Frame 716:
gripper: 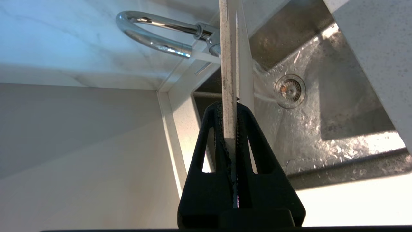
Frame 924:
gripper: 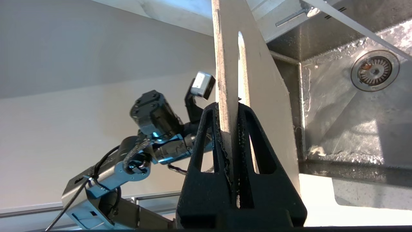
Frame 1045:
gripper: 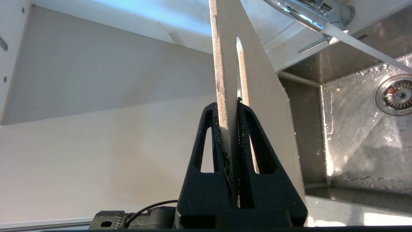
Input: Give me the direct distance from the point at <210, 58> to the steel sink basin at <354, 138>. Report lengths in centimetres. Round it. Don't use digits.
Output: fifty-seven centimetres
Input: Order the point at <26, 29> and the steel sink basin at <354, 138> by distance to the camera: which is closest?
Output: the point at <26, 29>
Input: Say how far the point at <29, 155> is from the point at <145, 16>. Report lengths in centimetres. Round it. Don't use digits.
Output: forty-nine centimetres
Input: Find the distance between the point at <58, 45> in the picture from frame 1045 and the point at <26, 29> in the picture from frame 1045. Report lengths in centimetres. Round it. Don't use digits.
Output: eight centimetres
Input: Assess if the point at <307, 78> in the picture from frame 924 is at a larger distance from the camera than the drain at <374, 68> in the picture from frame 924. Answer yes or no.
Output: yes
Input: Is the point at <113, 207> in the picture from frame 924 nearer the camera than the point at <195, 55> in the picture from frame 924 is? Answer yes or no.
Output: yes
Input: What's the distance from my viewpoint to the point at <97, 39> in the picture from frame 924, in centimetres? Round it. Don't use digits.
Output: sixty-one centimetres
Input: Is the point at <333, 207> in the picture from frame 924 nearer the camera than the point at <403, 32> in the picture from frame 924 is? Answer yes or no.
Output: yes
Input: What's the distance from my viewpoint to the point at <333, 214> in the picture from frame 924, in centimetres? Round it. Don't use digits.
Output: forty-three centimetres
